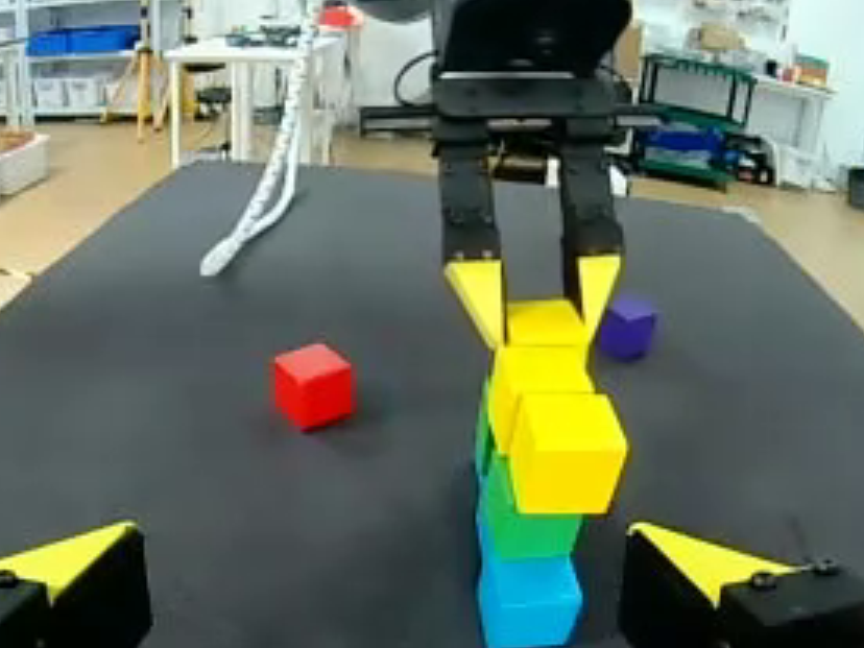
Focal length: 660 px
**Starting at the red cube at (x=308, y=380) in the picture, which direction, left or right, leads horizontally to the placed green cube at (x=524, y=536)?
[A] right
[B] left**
[A] right

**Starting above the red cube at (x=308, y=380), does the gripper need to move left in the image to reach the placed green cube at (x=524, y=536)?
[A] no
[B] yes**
[A] no

